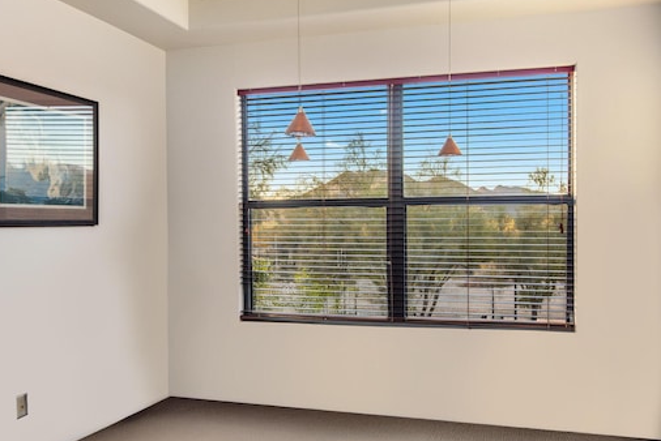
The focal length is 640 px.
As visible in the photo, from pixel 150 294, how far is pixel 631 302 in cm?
304

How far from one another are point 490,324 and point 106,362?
2405 millimetres

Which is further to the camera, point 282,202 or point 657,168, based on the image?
point 282,202

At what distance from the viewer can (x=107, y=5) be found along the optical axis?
143 inches

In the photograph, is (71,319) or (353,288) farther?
(353,288)

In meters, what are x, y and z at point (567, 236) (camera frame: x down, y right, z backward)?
(0.10, 1.43, -3.95)

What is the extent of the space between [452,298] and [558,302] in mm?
628

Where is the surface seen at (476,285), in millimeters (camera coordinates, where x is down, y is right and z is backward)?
(408, 916, -4091)

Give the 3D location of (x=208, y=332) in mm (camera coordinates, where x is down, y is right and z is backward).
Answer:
(787, -861, -4502)

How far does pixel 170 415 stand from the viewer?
165 inches

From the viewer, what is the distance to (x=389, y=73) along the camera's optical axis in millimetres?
4193

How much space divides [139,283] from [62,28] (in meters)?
1.68

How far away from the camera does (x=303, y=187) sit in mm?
4395

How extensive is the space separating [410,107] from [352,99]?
0.40m

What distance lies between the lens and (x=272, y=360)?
4.38 metres

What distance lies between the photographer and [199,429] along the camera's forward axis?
3.91 metres

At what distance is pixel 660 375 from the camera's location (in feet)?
12.3

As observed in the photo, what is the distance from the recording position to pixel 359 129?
430cm

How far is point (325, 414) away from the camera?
421 cm

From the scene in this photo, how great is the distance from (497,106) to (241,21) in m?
1.68
